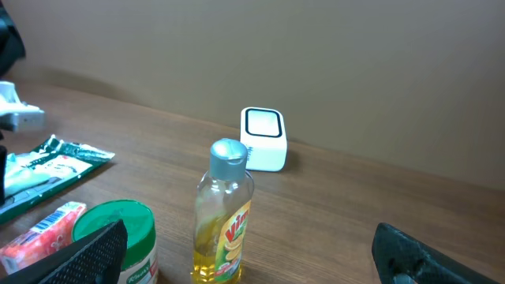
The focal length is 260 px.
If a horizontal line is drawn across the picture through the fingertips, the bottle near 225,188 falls above it.
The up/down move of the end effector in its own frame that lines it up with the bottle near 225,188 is 2.0 inches down.
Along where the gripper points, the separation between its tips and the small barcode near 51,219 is 4.9 inches.
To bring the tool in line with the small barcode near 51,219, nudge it left.
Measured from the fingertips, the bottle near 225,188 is 4.6 inches away.
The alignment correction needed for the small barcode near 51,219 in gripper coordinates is 7.9 inches to the left and 4.2 inches down.
